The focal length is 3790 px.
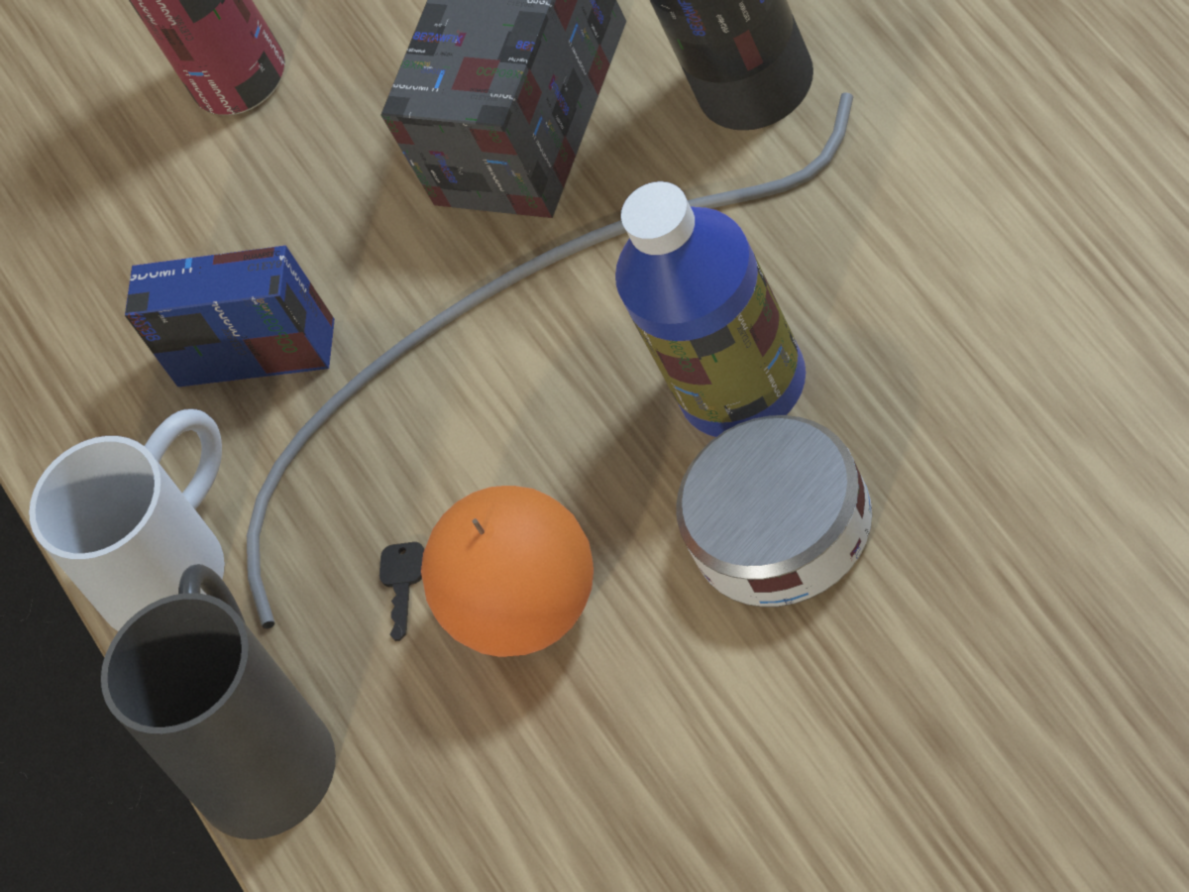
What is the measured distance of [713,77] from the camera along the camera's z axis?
1.826 metres

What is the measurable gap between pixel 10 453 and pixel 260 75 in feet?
0.769

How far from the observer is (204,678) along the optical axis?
1.736 m

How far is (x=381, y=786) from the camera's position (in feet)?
5.670

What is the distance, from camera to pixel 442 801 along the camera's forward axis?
171.4 cm

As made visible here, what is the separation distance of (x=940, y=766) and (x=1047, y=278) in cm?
25.3

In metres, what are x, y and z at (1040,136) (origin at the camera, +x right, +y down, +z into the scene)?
(0.213, -0.148, 1.805)

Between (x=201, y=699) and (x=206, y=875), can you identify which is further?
(x=206, y=875)

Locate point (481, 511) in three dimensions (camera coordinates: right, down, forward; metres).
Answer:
(-0.051, 0.030, 1.703)

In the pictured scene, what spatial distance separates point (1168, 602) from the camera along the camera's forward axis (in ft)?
5.429

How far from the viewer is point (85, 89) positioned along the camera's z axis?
79.07 inches

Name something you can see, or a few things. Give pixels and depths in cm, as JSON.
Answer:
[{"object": "box", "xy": [500, 98], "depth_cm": 181.3}, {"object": "bottle", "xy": [705, 311], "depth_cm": 168.3}]

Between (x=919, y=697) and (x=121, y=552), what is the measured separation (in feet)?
1.232

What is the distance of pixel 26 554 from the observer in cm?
274.8

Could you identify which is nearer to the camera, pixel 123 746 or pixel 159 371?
pixel 159 371

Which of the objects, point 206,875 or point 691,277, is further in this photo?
point 206,875

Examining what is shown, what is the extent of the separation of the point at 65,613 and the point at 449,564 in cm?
106.2

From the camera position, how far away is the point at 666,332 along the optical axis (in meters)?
1.695
